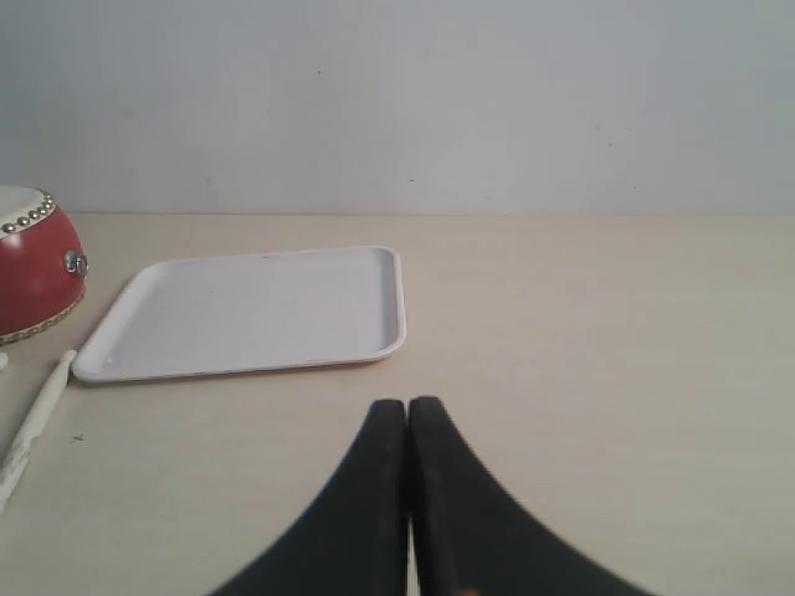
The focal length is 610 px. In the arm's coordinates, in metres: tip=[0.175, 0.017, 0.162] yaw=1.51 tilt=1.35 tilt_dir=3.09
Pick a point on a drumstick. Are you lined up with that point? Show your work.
Drumstick: at (22, 443)
Going straight down, the gripper lands: below the image
Gap right in the image ≈ -0.262 m
Gap up in the image ≈ 0.209 m
Image right, in the arm's axes = (cos(yaw), sin(yaw)) = (cos(1.51), sin(1.51)) = (0.061, 0.998)
Image up, in the arm's axes = (-sin(yaw), cos(yaw)) = (-0.998, 0.061)
Move = gap right · image right + gap up · image up = -0.262 · (0.061, 0.998) + 0.209 · (-0.998, 0.061) = (-0.225, -0.249) m
Goal = tip + move = (0.175, 0.017) + (-0.225, -0.249) = (-0.050, -0.232) m
Distance to move = √((-0.225)² + (-0.249)²) = 0.336 m
Lined up (within 0.02 m)? 0.336 ≥ 0.02, so no
